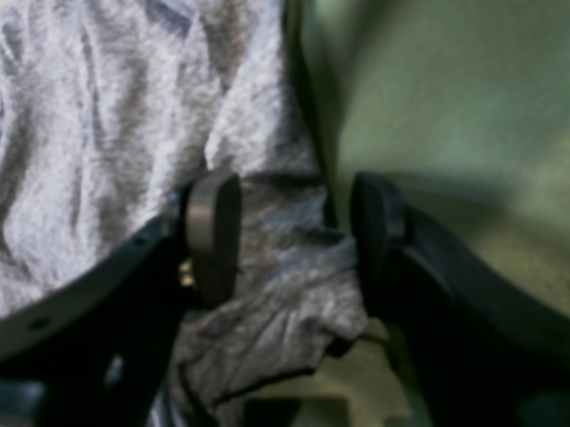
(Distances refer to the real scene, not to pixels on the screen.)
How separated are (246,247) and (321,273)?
0.03 m

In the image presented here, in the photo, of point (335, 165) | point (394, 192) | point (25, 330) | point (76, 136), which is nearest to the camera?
point (25, 330)

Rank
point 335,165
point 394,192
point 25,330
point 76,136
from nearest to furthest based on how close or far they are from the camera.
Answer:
point 25,330, point 394,192, point 335,165, point 76,136

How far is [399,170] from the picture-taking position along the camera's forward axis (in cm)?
11.4

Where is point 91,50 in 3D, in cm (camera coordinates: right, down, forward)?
(-10.4, -8.8, 17.7)

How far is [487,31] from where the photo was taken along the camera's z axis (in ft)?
0.36

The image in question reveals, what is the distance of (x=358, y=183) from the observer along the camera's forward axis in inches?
3.99

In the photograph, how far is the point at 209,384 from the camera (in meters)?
0.10

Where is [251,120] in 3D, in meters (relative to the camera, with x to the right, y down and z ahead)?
(-0.012, -0.033, 0.115)

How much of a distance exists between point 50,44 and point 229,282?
201 mm

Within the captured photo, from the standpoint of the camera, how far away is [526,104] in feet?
0.34

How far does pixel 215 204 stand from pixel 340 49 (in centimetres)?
8.7

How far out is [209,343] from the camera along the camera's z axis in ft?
0.34

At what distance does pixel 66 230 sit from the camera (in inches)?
5.68

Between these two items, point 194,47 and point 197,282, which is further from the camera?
point 194,47

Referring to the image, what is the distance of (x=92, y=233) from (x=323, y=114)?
105 millimetres

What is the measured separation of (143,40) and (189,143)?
8.3 centimetres

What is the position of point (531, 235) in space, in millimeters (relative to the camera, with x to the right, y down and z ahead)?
(75, 7, 97)

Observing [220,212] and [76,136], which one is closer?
[220,212]

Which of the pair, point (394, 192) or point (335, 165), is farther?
point (335, 165)

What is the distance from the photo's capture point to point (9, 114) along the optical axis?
189 millimetres

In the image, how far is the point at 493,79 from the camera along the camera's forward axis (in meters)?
0.11

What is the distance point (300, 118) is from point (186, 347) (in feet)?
0.28
